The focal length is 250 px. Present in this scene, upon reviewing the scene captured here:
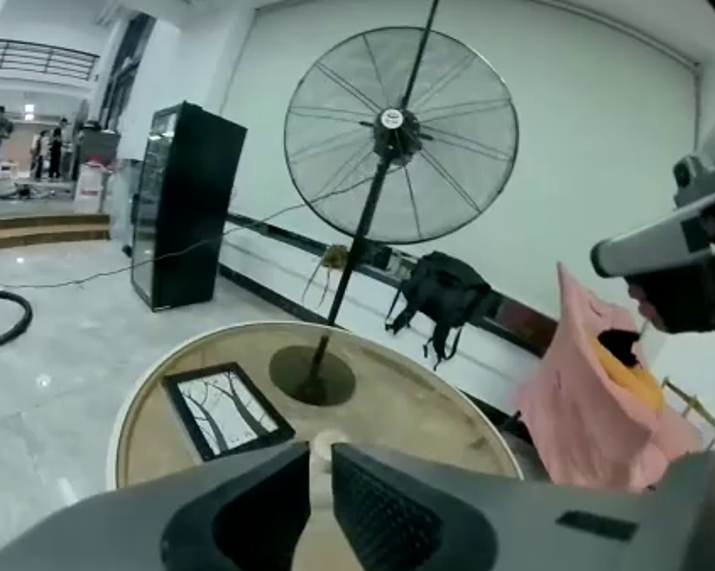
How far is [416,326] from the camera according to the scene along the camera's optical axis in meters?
1.378

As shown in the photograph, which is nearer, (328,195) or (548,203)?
(328,195)

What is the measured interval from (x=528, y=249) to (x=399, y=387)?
119.5cm

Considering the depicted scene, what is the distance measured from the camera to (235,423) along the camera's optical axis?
0.822 feet

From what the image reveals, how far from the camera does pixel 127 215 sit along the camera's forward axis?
167.0 centimetres

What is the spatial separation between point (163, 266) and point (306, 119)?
0.993 meters

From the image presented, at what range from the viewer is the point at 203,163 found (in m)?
1.090

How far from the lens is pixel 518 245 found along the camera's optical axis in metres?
1.318

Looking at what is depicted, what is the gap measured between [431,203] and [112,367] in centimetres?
134.1

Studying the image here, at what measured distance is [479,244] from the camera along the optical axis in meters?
1.401

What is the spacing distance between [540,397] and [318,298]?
1269 millimetres

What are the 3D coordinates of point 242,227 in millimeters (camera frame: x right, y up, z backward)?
(-988, 529, -2078)

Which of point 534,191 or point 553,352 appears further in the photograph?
point 534,191

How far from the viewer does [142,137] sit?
7.701ft

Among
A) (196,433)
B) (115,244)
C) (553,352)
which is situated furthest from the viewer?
(115,244)

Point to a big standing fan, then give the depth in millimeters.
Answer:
(399, 132), 786 millimeters

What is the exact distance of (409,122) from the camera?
2.606 feet

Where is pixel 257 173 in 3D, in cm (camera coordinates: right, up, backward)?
(-80.2, 95.5, -195.5)
